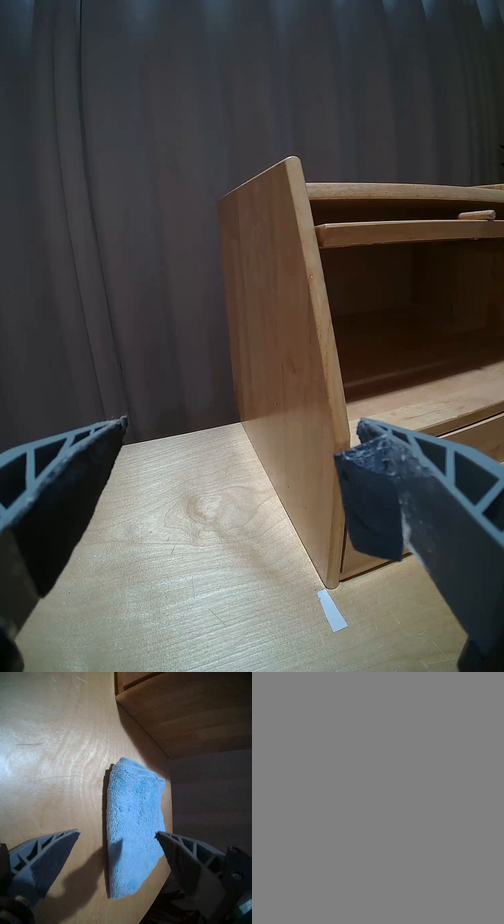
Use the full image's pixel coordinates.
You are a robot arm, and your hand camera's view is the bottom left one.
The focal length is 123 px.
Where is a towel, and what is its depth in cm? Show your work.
Pixel: (133, 821)
Edges: (135, 892), (135, 761)
Apparent size = 892 - 761 = 131 px
True size ~ 20.6 cm
Depth = focal length * true size / apparent size = 123 * 20.6 / 131 = 19.3 cm
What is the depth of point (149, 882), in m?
0.267
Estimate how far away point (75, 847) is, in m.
0.120
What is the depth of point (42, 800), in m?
0.097
